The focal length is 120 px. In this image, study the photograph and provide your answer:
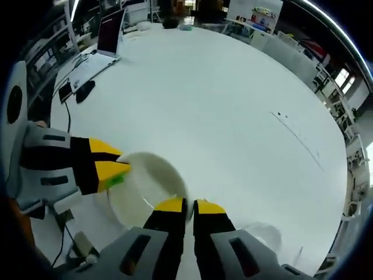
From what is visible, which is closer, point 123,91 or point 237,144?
point 237,144

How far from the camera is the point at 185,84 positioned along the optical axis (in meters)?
0.324

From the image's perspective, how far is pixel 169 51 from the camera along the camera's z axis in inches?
16.81

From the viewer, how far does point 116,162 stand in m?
0.105

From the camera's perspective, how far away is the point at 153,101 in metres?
0.291

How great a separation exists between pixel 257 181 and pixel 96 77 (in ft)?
2.119

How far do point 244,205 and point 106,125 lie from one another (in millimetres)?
358

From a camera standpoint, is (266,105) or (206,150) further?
(266,105)

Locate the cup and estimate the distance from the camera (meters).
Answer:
(149, 187), 0.129 meters

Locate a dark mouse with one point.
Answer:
(85,90)

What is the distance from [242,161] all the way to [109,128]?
31.1 cm

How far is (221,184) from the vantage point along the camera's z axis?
215 mm

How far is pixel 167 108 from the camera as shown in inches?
11.15

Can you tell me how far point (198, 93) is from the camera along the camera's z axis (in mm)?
309

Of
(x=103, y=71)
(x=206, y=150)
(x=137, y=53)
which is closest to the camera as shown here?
(x=206, y=150)

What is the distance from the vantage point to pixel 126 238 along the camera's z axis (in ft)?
0.150

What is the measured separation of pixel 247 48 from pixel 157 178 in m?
0.832

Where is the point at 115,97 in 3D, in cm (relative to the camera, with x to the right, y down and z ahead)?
(-21.5, -12.9, 29.7)

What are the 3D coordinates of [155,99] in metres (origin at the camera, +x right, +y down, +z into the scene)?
(-0.085, -0.104, 0.293)

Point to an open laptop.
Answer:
(100,50)
